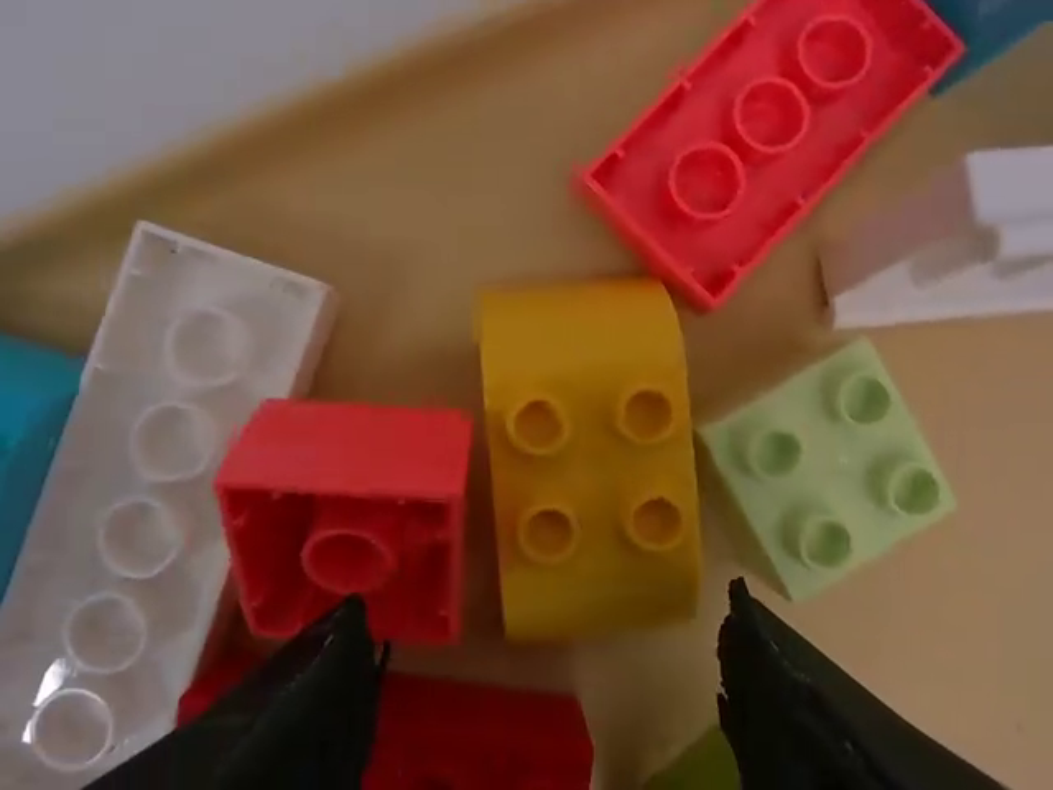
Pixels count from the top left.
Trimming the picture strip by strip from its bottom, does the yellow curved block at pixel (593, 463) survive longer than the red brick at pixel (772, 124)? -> no
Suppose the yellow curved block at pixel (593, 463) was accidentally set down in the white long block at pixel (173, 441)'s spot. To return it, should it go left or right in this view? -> right
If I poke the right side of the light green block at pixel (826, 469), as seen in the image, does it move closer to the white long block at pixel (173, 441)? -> yes
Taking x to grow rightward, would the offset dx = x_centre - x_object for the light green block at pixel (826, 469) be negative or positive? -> negative
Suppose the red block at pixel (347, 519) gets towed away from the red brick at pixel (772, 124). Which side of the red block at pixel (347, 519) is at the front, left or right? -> left
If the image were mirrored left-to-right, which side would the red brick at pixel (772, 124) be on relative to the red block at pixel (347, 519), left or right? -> left
